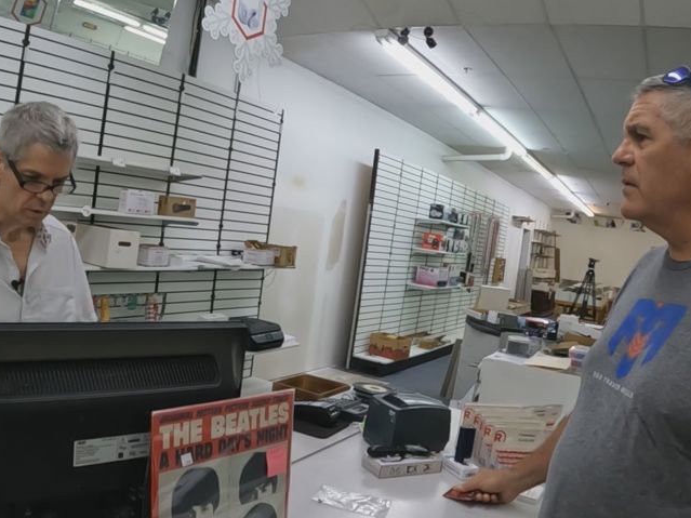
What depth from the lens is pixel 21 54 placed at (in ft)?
10.9

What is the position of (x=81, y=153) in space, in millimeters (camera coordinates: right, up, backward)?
(-1630, 655, -3509)

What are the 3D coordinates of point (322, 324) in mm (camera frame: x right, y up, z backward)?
(-287, -770, -6878)

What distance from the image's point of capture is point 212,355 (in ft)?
3.74

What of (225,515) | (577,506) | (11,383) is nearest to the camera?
(11,383)

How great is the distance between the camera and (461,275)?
10319mm

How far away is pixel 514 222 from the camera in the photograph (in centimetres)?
1437

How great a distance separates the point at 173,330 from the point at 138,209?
9.66 ft

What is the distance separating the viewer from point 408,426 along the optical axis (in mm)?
1952

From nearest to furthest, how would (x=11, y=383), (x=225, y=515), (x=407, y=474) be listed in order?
(x=11, y=383) → (x=225, y=515) → (x=407, y=474)

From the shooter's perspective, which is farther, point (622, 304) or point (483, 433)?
point (483, 433)

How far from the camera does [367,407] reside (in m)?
2.27

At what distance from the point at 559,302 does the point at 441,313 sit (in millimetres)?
2185

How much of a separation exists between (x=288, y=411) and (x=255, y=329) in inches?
65.2

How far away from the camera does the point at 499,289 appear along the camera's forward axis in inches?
299

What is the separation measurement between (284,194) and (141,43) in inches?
87.6

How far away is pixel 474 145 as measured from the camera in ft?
31.7

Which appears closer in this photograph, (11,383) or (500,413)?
(11,383)

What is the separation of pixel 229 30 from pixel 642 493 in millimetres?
2277

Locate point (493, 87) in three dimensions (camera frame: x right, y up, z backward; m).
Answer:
(1.37, 1.63, -6.07)

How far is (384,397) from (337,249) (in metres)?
4.98

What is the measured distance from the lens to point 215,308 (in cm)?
499

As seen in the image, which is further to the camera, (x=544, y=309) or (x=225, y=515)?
(x=544, y=309)
